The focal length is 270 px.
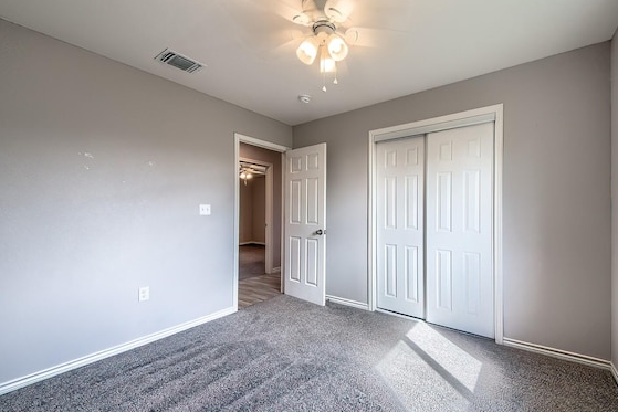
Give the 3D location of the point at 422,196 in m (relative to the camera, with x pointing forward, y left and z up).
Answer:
(2.76, -1.23, 0.11)

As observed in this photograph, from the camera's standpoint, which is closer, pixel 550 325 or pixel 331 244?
pixel 550 325

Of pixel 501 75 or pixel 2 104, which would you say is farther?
pixel 501 75

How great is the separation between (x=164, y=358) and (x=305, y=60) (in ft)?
8.22

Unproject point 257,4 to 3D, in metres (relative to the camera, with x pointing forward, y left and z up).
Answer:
(1.63, 0.31, 1.22)

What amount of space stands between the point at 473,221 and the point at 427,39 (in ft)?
5.31

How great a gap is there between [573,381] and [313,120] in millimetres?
3538

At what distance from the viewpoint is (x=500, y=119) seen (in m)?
2.23

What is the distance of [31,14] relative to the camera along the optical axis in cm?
183

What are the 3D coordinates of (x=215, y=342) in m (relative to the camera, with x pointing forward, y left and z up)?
(2.44, 0.82, -1.22)

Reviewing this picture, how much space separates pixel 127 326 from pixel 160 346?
32 centimetres

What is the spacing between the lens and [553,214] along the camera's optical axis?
1994mm

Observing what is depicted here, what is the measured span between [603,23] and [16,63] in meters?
3.93

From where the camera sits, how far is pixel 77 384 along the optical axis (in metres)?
1.92

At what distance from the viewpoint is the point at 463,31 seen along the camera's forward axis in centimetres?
178

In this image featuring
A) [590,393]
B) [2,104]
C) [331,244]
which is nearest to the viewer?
[590,393]

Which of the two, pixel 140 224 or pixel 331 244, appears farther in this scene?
pixel 331 244

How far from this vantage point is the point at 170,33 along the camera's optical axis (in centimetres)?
198

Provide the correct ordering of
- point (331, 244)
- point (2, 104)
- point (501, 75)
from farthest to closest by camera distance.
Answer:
point (331, 244)
point (501, 75)
point (2, 104)

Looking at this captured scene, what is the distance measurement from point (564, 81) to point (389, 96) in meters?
1.46

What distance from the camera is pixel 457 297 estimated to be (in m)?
2.51

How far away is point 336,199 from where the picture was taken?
3410 millimetres

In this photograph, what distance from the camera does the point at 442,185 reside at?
259 cm
